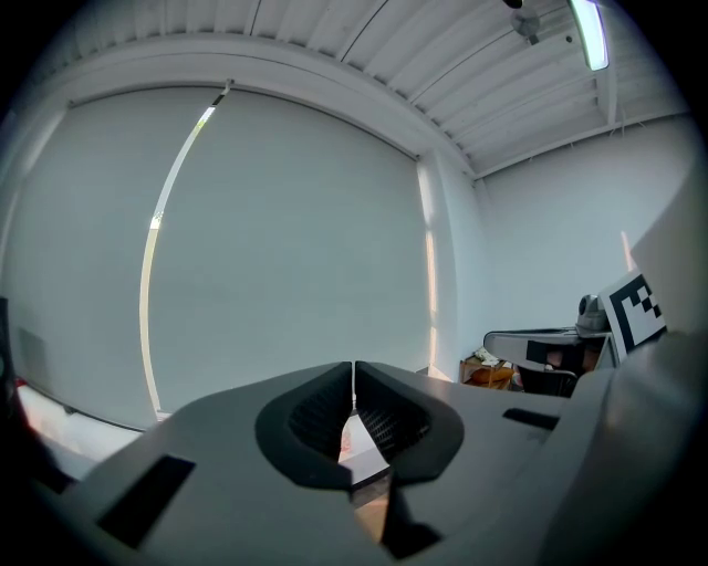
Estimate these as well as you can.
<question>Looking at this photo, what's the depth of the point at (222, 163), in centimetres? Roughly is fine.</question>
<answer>around 65 centimetres</answer>
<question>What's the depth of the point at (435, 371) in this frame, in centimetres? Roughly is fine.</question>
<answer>around 132 centimetres</answer>
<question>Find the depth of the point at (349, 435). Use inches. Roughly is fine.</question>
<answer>around 28 inches</answer>
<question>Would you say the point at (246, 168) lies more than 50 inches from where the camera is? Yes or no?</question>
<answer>no</answer>
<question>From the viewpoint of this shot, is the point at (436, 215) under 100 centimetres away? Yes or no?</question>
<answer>no</answer>
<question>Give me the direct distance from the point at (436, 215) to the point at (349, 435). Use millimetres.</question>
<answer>around 1799 millimetres</answer>
